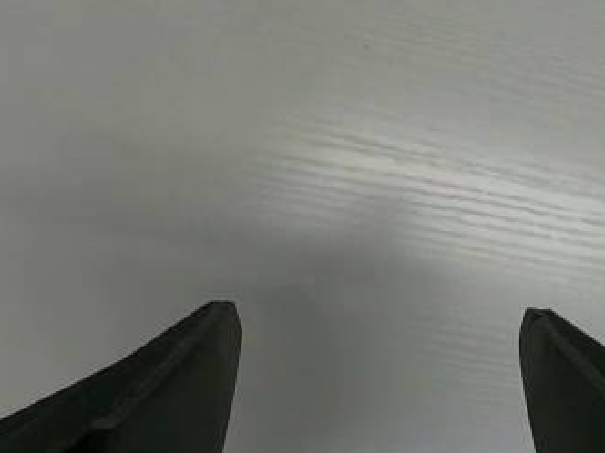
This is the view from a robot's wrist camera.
Estimate how far the point at (425, 110) lies from the point at (412, 441) in the physical scene.
13 centimetres
What's the distance to the point at (412, 441) from the camera position?
28 centimetres
need distance the point at (101, 250) to the point at (321, 119)
10 centimetres
